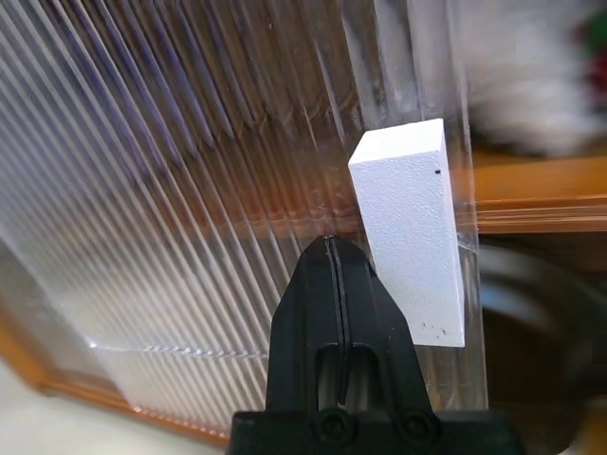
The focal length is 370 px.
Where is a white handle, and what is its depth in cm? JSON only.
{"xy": [409, 228], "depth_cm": 8.1}
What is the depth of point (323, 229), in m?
0.121
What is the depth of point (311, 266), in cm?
8.9
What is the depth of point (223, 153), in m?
0.124
